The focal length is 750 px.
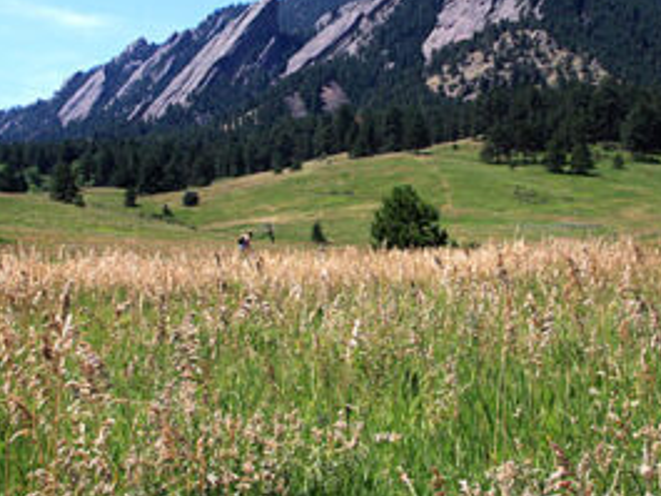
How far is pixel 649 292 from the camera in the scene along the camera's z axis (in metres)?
7.53

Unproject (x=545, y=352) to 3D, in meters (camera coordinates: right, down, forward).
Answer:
(1.63, 0.78, 5.62)

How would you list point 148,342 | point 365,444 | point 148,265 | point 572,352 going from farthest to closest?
point 148,265 > point 148,342 > point 572,352 > point 365,444

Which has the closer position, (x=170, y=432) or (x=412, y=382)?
(x=170, y=432)

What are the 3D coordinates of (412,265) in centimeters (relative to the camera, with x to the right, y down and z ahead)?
(140, 27, 1237)

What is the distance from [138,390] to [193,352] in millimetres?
1405

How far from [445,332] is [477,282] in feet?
8.81

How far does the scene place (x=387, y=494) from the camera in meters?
3.65

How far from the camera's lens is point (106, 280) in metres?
11.9

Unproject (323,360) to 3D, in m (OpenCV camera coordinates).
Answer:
(-0.01, 0.87, 6.30)

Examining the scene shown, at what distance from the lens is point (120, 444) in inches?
171

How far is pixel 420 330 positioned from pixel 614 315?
171 cm

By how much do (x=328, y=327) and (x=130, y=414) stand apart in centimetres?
219

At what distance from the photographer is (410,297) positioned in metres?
8.59

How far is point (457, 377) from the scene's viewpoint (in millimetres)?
5286

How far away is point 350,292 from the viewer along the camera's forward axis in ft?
31.1

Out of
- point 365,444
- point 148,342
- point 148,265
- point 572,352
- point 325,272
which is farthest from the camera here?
point 148,265

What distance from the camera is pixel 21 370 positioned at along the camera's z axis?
5.39m

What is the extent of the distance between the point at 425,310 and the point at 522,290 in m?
1.60

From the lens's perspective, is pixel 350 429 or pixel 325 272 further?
pixel 325 272

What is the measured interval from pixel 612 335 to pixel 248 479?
392 cm

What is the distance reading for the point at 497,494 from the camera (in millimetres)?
3357

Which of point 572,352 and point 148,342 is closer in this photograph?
point 572,352
